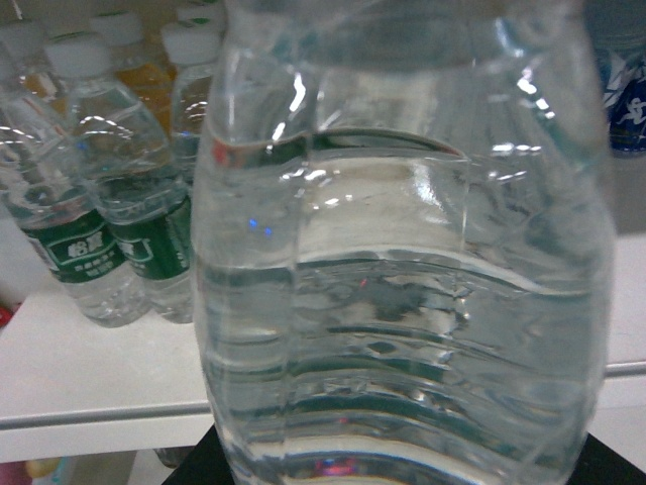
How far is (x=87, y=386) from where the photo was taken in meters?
0.316

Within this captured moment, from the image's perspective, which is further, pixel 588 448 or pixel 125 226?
pixel 125 226

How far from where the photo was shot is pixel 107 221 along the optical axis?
284mm

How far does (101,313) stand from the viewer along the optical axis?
34.3 centimetres

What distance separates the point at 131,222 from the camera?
0.275 m

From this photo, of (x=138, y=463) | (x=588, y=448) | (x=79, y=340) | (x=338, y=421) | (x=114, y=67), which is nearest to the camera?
(x=588, y=448)

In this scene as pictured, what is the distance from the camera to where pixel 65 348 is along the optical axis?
347mm

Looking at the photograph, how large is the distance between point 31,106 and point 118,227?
0.090 m

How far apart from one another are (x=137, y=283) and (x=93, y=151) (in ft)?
0.437

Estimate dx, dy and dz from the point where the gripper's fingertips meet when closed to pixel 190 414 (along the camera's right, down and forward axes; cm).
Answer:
(-11.1, 9.7, 19.3)

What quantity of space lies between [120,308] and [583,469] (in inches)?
14.25

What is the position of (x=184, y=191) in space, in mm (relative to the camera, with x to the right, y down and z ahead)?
(-103, -42, 285)

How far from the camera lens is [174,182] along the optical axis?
0.908 feet

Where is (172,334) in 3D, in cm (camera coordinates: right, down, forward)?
(-13.7, 7.2, 34.8)

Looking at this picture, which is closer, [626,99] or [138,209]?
[138,209]

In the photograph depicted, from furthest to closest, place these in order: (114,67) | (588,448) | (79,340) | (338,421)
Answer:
1. (79,340)
2. (114,67)
3. (338,421)
4. (588,448)

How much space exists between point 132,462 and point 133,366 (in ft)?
1.091

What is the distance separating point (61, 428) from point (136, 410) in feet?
0.180

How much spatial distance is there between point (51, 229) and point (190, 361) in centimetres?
13.9

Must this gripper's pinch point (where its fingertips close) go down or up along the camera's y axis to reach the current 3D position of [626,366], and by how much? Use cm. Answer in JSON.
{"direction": "down", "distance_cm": 5.8}

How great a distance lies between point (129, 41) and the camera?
0.918 feet

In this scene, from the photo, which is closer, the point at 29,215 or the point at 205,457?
the point at 205,457

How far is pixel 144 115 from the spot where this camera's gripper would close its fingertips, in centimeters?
22.9

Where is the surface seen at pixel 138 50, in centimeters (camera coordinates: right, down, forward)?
(-13.6, -14.3, 28.4)

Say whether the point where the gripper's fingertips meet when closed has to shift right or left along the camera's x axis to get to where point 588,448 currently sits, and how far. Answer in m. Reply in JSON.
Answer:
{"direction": "right", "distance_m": 0.032}

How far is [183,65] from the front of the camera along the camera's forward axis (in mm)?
253

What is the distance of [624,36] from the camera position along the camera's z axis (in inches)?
16.36
